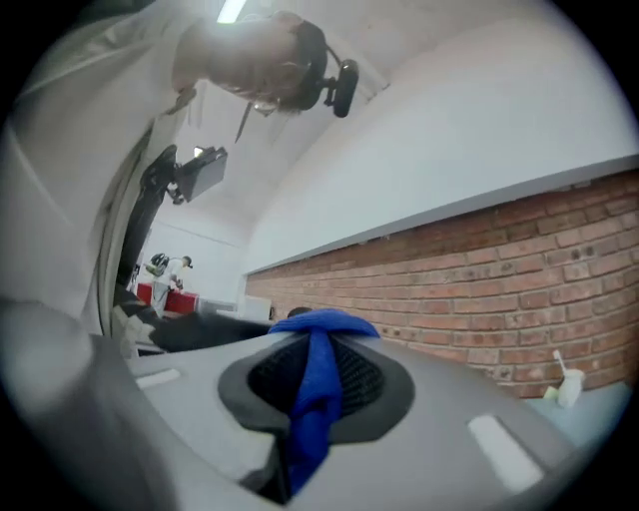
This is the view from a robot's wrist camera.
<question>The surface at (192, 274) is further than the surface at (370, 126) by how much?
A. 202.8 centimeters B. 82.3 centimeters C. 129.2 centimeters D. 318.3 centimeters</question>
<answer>A</answer>
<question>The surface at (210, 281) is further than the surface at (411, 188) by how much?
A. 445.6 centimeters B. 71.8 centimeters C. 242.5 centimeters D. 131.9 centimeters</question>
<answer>C</answer>
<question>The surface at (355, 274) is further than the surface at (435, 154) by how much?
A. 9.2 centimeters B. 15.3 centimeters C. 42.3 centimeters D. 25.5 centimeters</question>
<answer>C</answer>
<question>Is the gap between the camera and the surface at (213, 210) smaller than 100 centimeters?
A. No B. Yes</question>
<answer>A</answer>
